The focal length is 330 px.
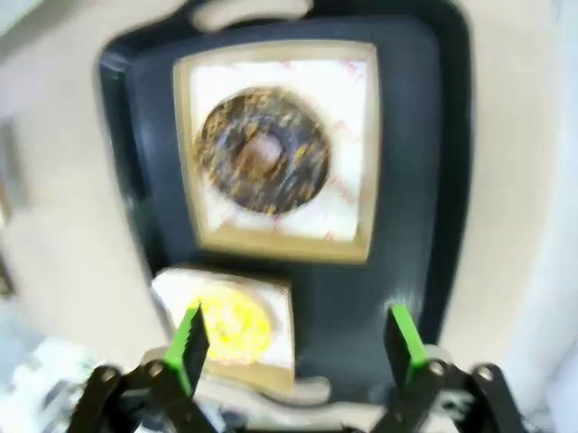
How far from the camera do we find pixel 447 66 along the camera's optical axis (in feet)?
0.59

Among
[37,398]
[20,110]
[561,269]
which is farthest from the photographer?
[37,398]

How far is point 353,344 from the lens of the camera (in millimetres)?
315

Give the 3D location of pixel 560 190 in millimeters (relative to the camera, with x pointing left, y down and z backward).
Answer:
(-217, -26, -198)

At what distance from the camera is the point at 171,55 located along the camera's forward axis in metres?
0.23

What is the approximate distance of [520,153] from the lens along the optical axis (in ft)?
0.65

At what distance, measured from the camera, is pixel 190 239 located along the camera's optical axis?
30.8cm

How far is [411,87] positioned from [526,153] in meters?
0.10

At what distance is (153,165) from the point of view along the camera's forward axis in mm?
282

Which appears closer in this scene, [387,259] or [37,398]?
[387,259]

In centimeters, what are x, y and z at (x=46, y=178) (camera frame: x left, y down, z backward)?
(32.0, -5.9, -34.4)

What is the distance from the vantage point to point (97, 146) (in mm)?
297

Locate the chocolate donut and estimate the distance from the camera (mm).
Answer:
[263,162], 217 mm

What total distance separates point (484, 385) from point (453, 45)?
0.19 m

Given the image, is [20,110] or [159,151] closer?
[159,151]

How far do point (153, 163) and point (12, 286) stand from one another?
596 millimetres

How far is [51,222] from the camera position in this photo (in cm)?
38.0

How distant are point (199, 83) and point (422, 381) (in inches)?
8.63
